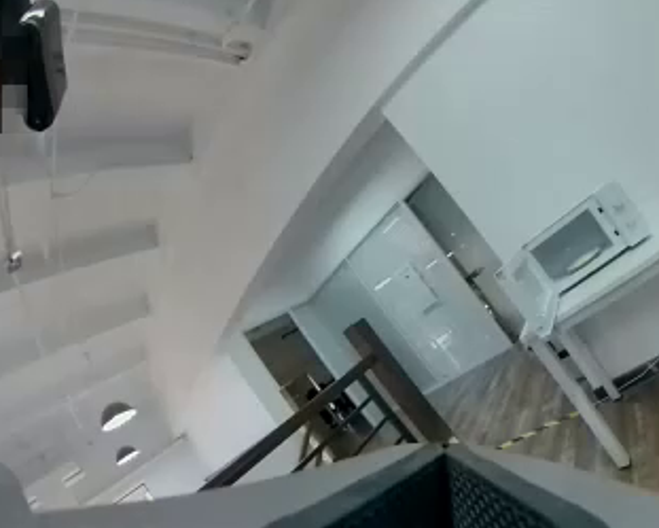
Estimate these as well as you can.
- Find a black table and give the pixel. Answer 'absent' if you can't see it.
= absent
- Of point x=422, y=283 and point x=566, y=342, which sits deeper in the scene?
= point x=422, y=283
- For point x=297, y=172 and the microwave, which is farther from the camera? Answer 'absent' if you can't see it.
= point x=297, y=172
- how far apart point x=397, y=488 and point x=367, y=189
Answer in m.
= 4.2
